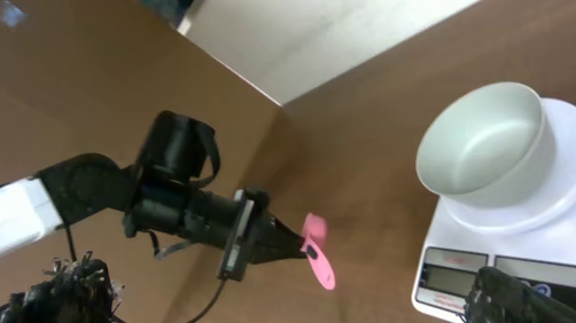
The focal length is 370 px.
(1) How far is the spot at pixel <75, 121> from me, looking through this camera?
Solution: About 36.4 inches from the camera.
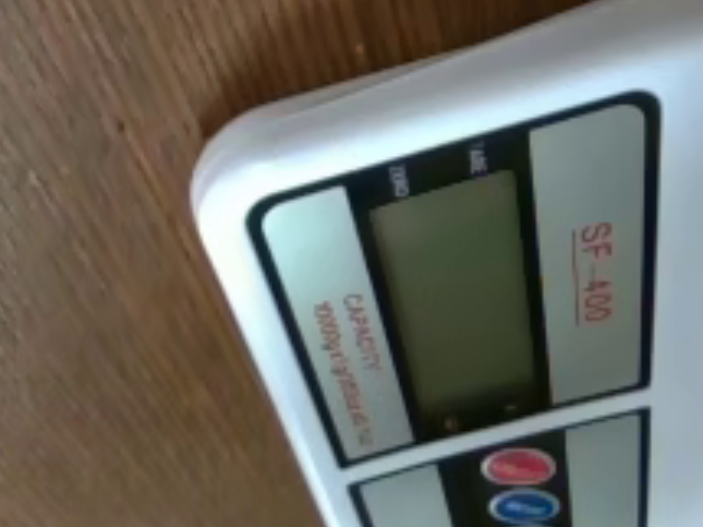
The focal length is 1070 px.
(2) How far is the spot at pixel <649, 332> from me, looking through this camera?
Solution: About 7.1 inches from the camera.
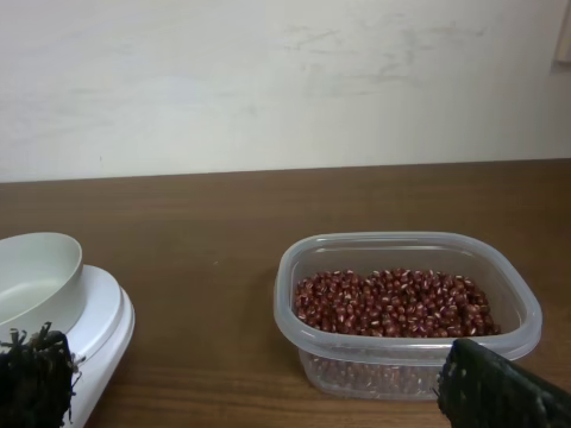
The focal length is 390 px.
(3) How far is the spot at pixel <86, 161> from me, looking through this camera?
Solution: About 25.0 inches from the camera.
